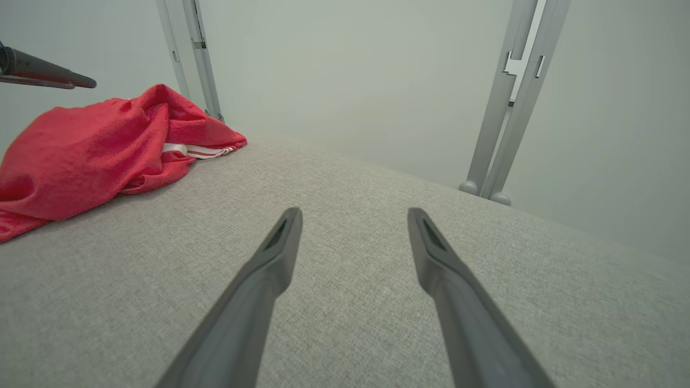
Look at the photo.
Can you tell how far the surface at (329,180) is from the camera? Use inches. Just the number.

12.3

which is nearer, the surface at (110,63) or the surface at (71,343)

surface at (71,343)

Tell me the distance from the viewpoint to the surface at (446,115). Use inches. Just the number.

22.7

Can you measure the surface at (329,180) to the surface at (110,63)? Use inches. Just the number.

36.4

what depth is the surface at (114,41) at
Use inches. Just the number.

30.3

